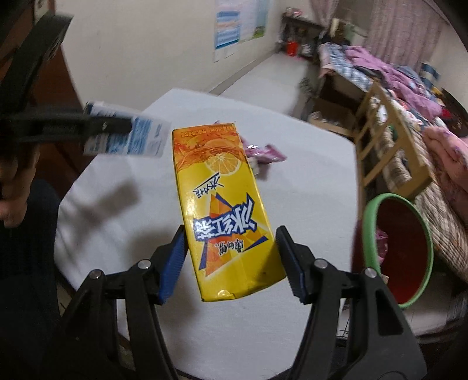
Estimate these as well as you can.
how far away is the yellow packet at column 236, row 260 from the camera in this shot That's 10.1 cm.
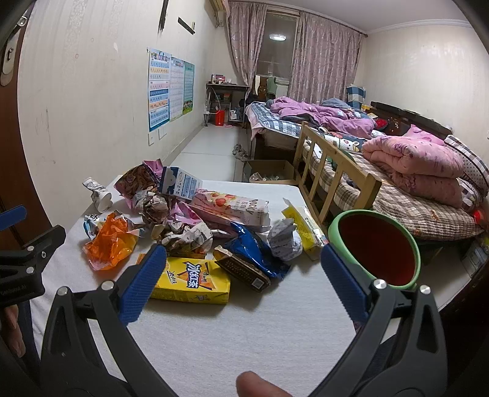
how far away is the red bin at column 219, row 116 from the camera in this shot That's 298.6 cm.
